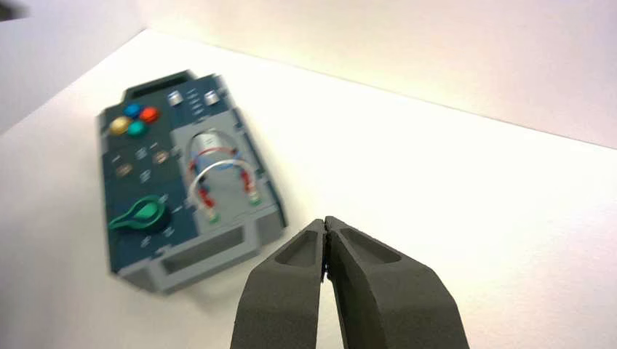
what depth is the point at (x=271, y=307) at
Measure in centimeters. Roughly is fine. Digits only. 7
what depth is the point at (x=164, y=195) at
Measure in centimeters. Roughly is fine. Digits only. 42
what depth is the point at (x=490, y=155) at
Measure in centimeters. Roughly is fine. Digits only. 51
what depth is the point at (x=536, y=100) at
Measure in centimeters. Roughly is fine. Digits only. 50
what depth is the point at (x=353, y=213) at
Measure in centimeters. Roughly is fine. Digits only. 47
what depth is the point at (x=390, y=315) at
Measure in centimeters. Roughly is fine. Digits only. 7
